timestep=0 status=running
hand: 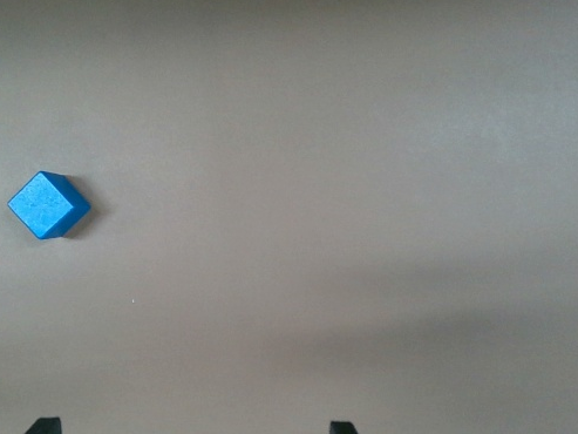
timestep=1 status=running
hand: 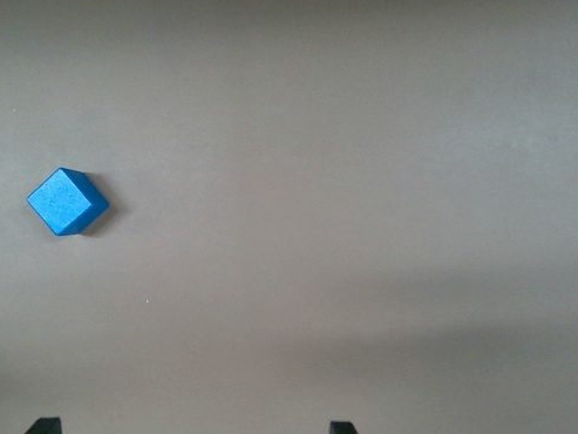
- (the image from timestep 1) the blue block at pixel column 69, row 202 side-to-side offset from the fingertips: left: 14.1 cm
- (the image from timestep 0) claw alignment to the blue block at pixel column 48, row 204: left: 16.2 cm, up: 8.7 cm
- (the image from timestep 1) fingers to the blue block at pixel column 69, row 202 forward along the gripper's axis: 28.5 cm
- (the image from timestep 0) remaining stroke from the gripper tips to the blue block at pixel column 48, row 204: 28.5 cm
